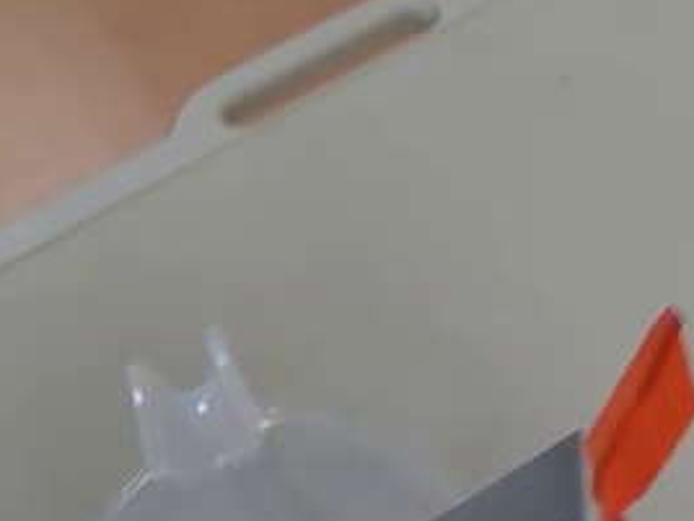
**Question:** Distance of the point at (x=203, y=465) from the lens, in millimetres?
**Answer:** 251 millimetres

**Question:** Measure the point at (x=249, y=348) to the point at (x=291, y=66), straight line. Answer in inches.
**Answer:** 5.4 inches

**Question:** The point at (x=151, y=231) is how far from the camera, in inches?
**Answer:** 15.3 inches

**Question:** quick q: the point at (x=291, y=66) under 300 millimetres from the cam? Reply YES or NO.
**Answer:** NO

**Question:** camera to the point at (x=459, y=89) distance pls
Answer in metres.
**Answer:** 0.404 metres

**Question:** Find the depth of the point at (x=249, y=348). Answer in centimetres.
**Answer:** 35.7 centimetres

